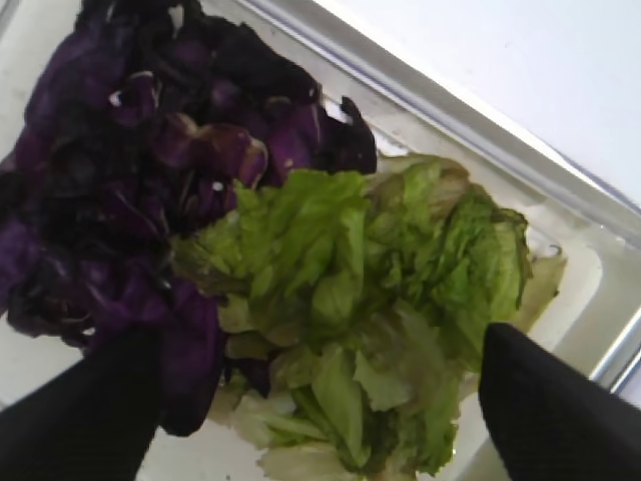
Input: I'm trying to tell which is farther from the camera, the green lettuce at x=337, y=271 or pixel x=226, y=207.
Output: Pixel x=226, y=207
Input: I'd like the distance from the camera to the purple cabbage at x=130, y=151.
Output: Approximately 15.6 centimetres
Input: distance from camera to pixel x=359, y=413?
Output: Approximately 15.2 centimetres
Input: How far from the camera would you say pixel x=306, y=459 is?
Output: Approximately 17.1 centimetres
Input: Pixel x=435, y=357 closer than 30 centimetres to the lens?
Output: Yes
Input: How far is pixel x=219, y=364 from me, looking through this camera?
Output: Approximately 17.1 centimetres
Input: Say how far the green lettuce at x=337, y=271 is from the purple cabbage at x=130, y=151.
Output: Approximately 7.6 centimetres
